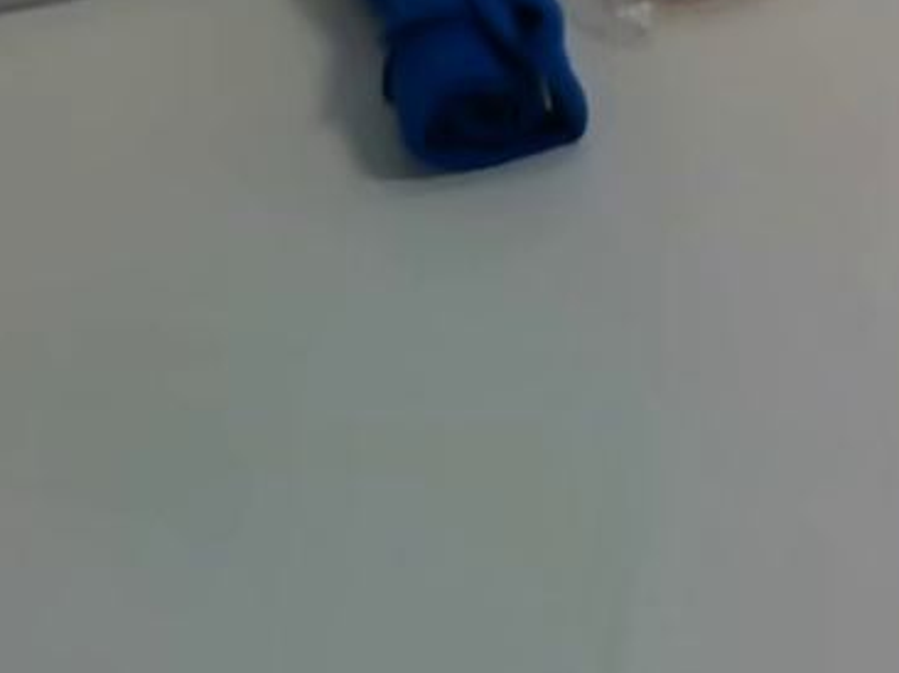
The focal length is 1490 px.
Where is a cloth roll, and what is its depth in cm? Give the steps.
Pixel: (463, 52)
Endpoints: (385, 62), (560, 12)
Size in the image = sqrt((560 - 385)^2 + (62 - 12)^2) = 182 px
Real size ≈ 5.1 cm
Distance from the camera = focal length * real size / size in the image = 1490 * 5.1 / 182 = 41.8 cm
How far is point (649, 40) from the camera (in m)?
0.47
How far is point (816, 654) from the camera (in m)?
0.33
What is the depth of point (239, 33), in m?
0.48
